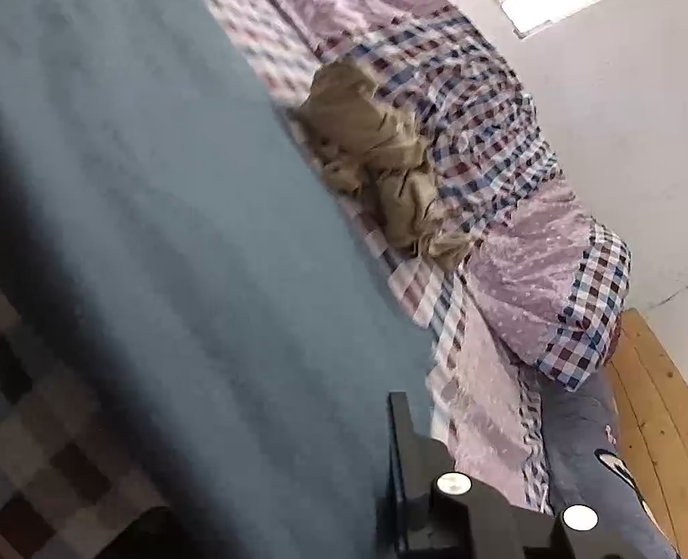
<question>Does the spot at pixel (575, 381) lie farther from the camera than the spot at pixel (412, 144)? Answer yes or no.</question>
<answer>yes</answer>
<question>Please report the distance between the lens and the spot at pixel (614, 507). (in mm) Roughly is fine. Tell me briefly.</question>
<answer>About 468 millimeters.</answer>
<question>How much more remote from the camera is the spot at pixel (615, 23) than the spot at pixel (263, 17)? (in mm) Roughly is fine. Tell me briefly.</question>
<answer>474 millimeters behind.</answer>
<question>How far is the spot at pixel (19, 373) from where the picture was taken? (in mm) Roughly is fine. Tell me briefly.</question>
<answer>Around 109 millimeters.</answer>
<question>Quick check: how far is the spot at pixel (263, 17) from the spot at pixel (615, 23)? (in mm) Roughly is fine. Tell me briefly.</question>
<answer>Roughly 1298 millimeters in a straight line.</answer>
